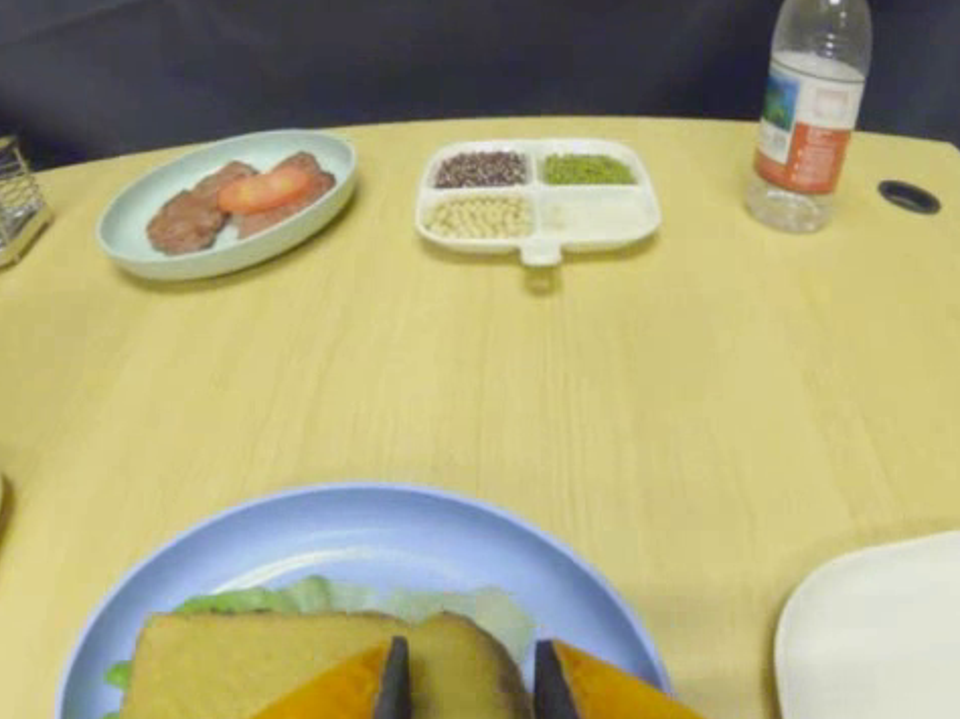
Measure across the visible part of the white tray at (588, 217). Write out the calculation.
True span ≈ 16.2 cm
Opposite edges: (416, 202), (657, 202)
Span in pixels = 657 − 416 = 241 px
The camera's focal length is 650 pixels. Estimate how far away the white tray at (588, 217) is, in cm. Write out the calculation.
Distance from the camera = focal length × true span ÷ span in pixels = 650 × 16.2 ÷ 241 = 43.7 cm
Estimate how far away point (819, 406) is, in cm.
29.1
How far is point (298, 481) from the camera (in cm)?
27.4
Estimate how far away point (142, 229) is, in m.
0.450
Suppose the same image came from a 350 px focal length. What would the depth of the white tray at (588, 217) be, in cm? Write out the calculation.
Distance from the camera = focal length × true span ÷ span in pixels = 350 × 16.2 ÷ 241 = 23.5 cm
